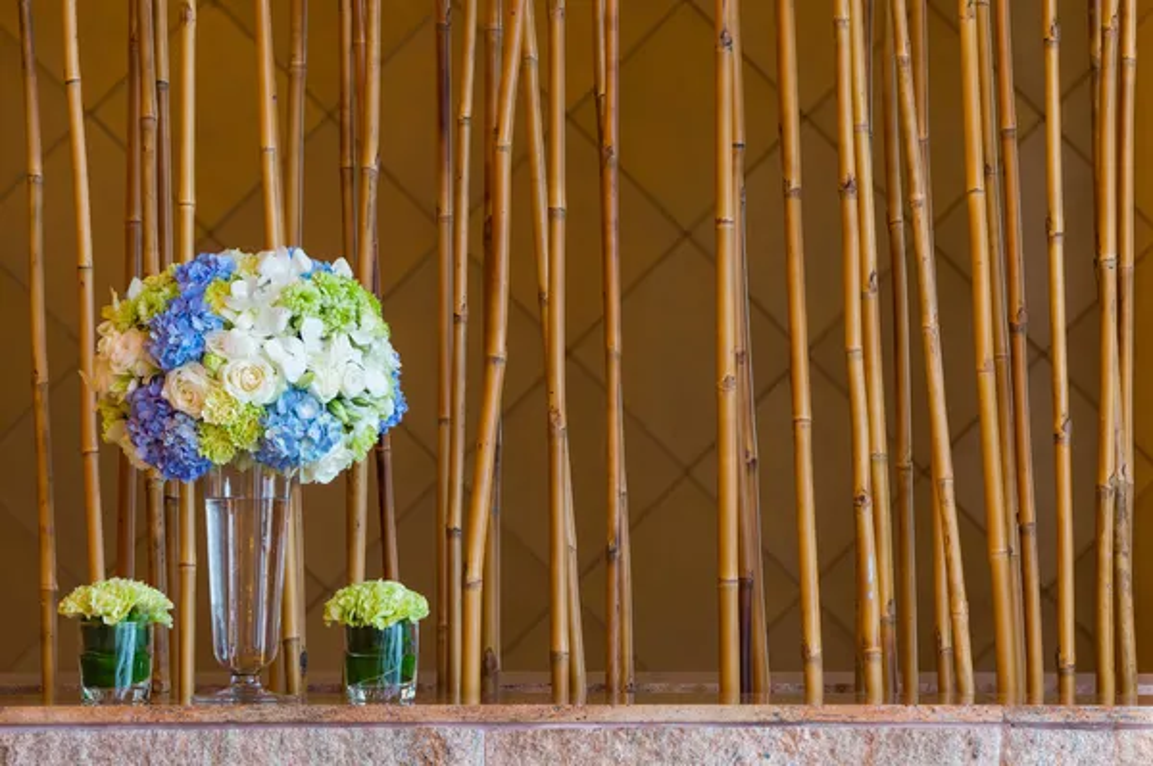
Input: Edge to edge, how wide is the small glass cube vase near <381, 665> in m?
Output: 0.09 meters.
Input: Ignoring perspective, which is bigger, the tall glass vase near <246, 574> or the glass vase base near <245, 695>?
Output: The tall glass vase.
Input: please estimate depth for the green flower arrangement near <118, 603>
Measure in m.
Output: 3.15 meters.
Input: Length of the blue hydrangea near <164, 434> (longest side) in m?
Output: 0.13 meters.
